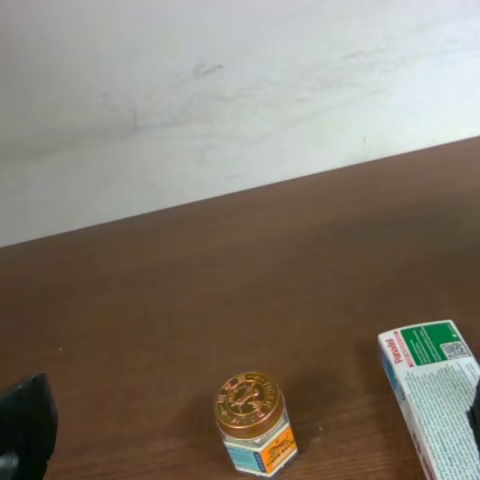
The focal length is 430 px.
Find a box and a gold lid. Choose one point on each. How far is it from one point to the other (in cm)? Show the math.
Box: at (431, 366), depth ≈ 26.3 cm
Gold lid: at (250, 400), depth ≈ 24.0 cm
Difference in the image plane ≈ 11.0 cm
Depth difference = 26.3 − 24.0 = 2.3 cm
Total distance = √(difference in the image plane² + depth difference²) = √(11.0² + 2.3²) = 11.2 cm
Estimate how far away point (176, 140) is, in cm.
60.0
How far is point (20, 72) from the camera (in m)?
0.547
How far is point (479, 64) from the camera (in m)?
0.570
